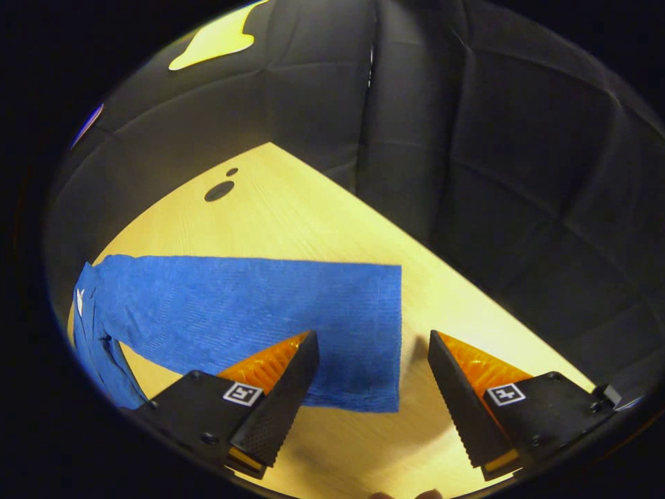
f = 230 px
Of the spot at pixel <521, 251> and the spot at pixel <324, 387>, the one sitting further away is the spot at pixel <521, 251>.
The spot at pixel <315, 265> lies at roughly 18.7 centimetres from the camera.
The depth of the spot at pixel <483, 199> is 41.5 centimetres.
In this image, the depth of the spot at pixel <359, 98> is roughly 45.9 centimetres.
In this image, the depth of the spot at pixel <293, 272> is roughly 18.6 centimetres.
Measured from the camera, the spot at pixel <447, 384> is 8.2 centimetres away.
The distance from the spot at pixel <315, 265> to the spot at pixel <324, 387> is 10.9 centimetres.
